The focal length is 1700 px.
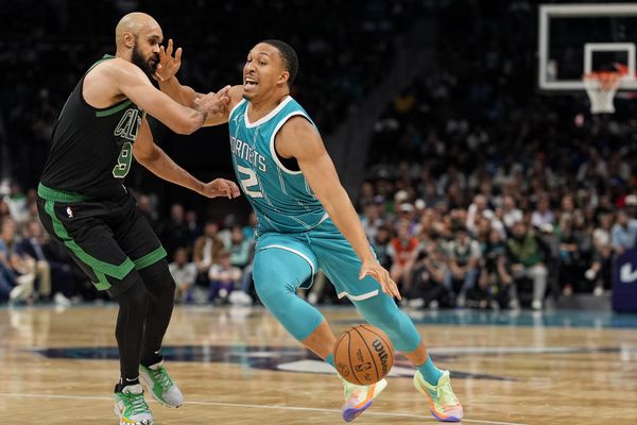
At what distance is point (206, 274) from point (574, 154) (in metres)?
8.38

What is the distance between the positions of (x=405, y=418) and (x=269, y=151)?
5.88 ft

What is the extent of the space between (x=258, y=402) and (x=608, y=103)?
679 inches

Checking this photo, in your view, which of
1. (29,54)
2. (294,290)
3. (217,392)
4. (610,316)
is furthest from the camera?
(29,54)

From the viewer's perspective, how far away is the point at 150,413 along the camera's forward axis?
30.5ft

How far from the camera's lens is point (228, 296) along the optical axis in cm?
2933

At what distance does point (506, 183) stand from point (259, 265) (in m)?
22.1

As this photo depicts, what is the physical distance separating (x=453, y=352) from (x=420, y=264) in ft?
38.3

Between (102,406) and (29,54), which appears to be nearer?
(102,406)

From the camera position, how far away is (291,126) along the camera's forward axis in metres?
9.16

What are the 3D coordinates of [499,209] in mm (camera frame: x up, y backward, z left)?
(44, -28409, -3031)

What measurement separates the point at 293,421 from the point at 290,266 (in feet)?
2.94

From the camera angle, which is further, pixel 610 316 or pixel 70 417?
pixel 610 316

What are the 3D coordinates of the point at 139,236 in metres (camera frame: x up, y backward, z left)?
(-0.14, -9.72, 1.03)

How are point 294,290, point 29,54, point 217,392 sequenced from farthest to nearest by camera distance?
point 29,54
point 217,392
point 294,290

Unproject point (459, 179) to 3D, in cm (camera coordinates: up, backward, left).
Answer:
(64, -3252, -270)

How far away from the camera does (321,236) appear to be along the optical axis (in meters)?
9.60

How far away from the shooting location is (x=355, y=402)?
921 centimetres

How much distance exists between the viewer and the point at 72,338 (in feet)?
58.7

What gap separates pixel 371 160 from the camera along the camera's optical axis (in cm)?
3718

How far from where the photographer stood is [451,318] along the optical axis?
948 inches

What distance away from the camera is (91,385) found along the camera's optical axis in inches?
470

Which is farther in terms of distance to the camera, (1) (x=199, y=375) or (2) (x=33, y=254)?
(2) (x=33, y=254)
